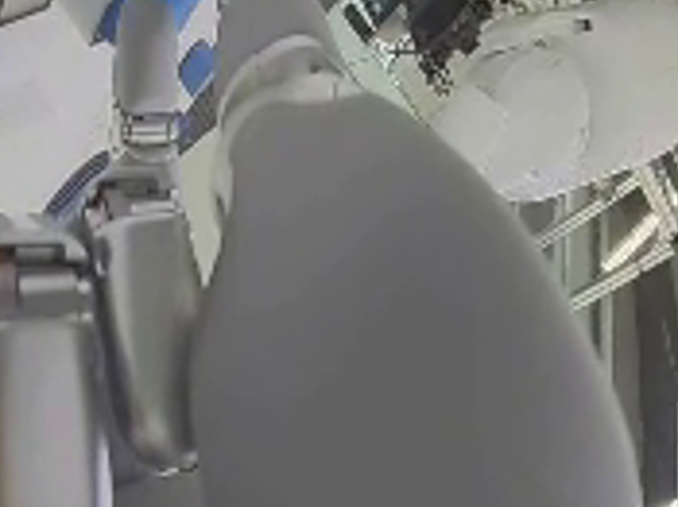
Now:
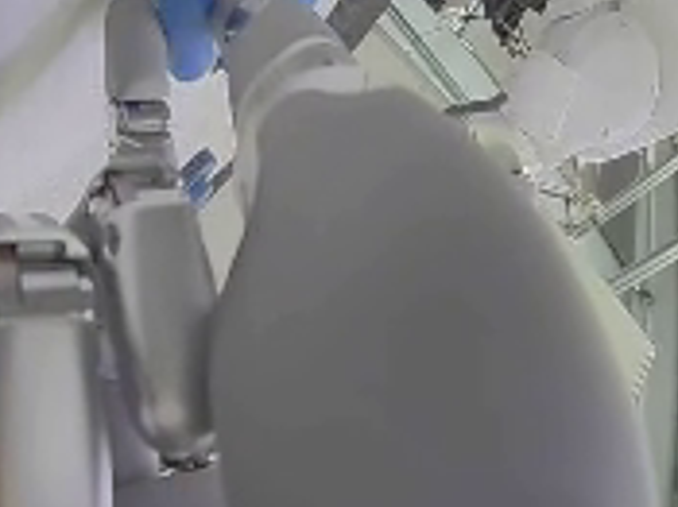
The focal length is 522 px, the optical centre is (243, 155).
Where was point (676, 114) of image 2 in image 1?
[603, 158]
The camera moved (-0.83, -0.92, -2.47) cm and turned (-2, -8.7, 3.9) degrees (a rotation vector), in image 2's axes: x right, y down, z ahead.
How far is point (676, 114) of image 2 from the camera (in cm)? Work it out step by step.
In image 1: (603, 158)
Lens distortion: too large to triangulate
Depth: about 31.4 cm
